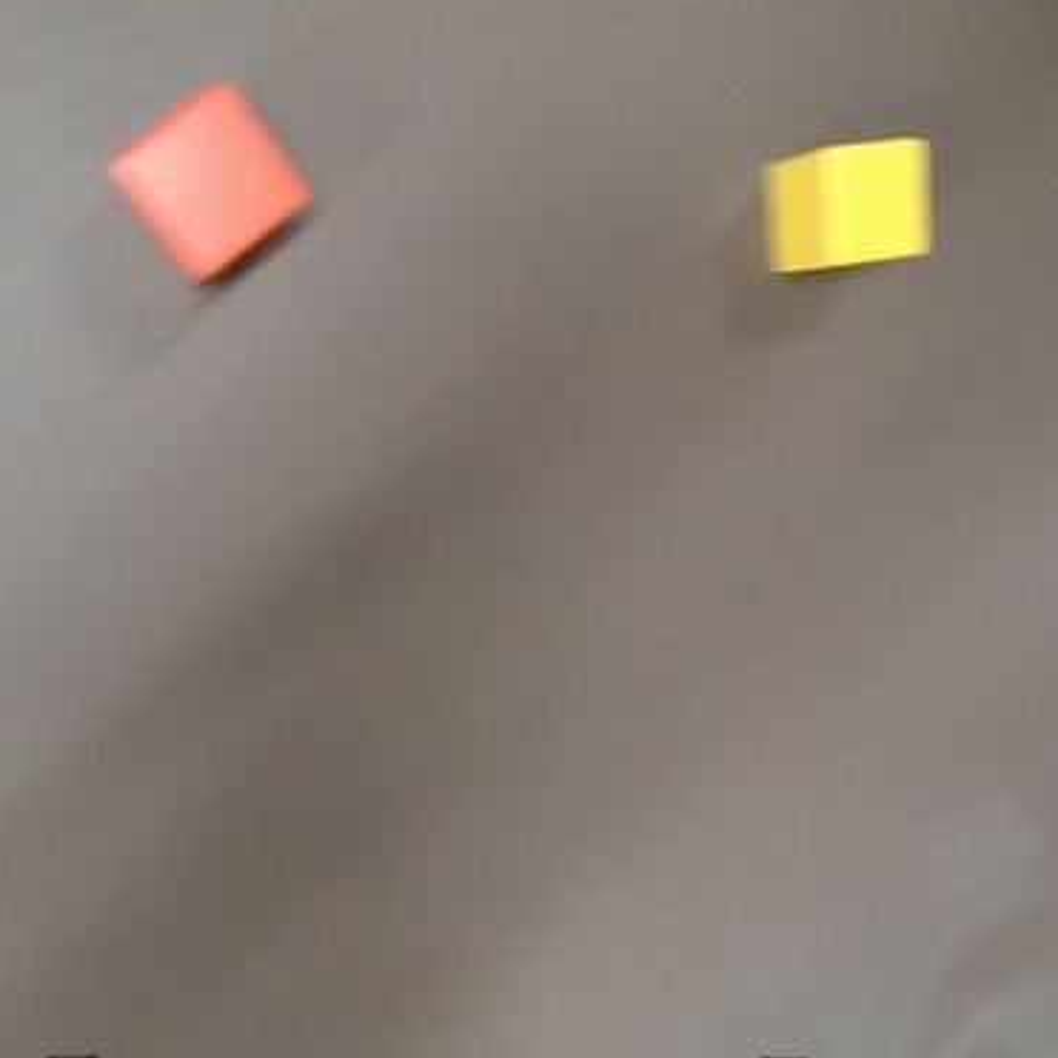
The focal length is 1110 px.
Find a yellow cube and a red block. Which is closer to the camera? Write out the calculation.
Yellow cube: pixel (842, 206), depth ~ 49.5 cm
Red block: pixel (206, 178), depth ~ 40.4 cm
Compare the depths: 40.4 < 49.5
Answer: red block
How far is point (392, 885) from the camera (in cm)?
54.5
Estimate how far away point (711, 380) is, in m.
0.535
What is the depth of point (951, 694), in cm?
62.8
